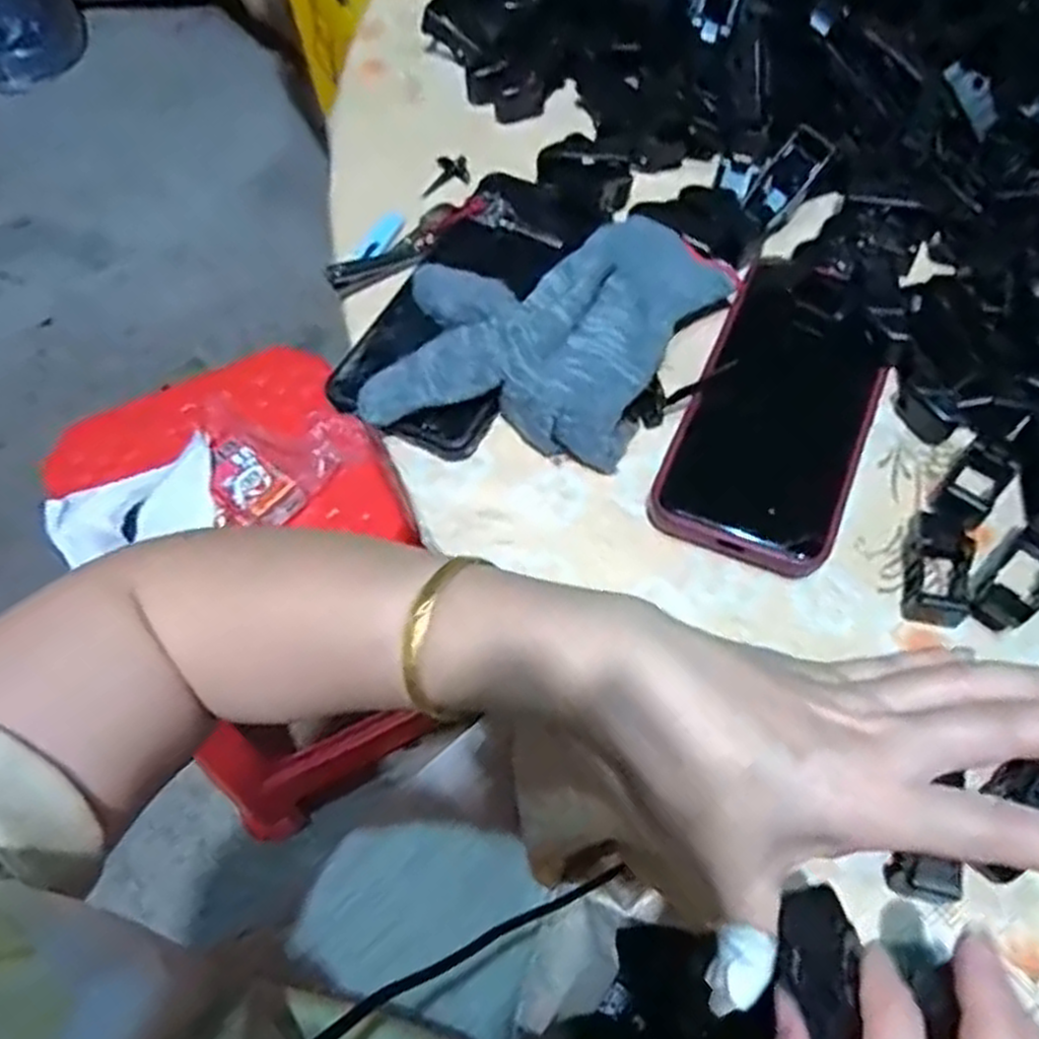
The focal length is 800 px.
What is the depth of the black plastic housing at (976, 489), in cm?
34.5
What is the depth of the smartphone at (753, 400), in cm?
35.0
